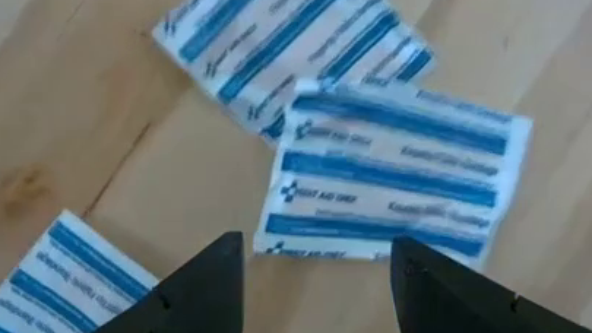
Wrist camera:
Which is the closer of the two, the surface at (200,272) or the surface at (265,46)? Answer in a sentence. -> The surface at (200,272) is nearer.
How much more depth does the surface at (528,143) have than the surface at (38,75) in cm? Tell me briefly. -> 4.5 cm farther.
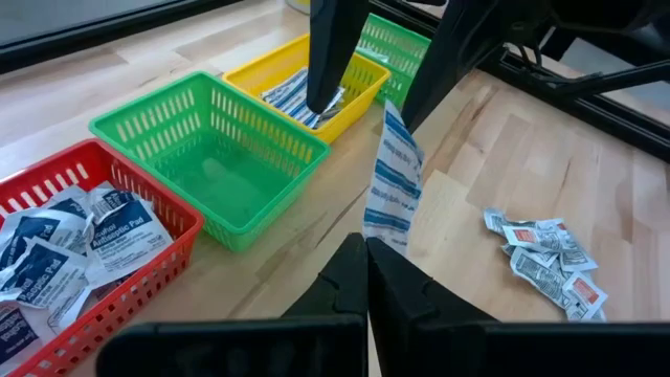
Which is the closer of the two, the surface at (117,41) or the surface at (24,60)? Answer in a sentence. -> The surface at (24,60) is nearer.
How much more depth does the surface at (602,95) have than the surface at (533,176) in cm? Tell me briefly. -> 13.8 cm farther.
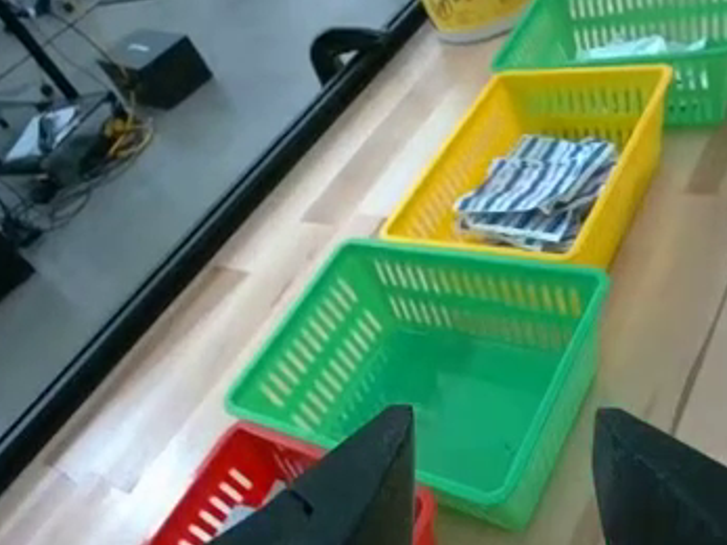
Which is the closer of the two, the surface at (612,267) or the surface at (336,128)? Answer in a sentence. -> The surface at (612,267) is nearer.
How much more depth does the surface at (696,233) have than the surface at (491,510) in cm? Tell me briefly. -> 10.5 cm farther.
